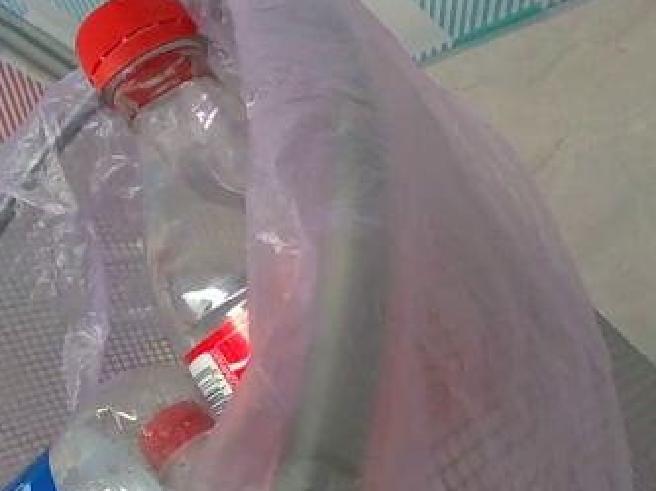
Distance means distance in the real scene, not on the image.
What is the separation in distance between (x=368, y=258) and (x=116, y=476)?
15.1 cm

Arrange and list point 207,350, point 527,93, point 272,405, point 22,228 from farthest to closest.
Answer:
point 527,93, point 22,228, point 207,350, point 272,405

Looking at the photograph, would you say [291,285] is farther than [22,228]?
No

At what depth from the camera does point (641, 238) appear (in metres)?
0.409

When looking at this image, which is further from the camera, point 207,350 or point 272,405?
point 207,350

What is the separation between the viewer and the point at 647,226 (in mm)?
411

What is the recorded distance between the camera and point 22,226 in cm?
27.6

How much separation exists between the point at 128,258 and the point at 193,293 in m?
0.114

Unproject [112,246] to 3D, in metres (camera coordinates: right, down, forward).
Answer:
(-0.078, 0.000, 0.280)

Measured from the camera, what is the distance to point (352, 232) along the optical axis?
0.089 m

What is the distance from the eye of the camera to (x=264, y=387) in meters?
0.086

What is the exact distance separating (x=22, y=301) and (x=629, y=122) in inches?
13.76

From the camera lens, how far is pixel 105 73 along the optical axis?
0.191 m

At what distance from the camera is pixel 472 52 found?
0.614 metres

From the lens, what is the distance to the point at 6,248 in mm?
278

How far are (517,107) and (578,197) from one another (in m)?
0.110

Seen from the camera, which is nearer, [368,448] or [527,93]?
[368,448]

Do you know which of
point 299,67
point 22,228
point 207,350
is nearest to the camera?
point 299,67

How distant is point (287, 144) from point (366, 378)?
0.103 ft

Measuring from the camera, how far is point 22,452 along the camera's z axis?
28.8cm

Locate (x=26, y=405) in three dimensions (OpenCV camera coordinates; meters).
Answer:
(-0.113, 0.060, 0.290)

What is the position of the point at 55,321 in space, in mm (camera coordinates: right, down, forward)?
(-102, 28, 290)

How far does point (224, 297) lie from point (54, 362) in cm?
14.9
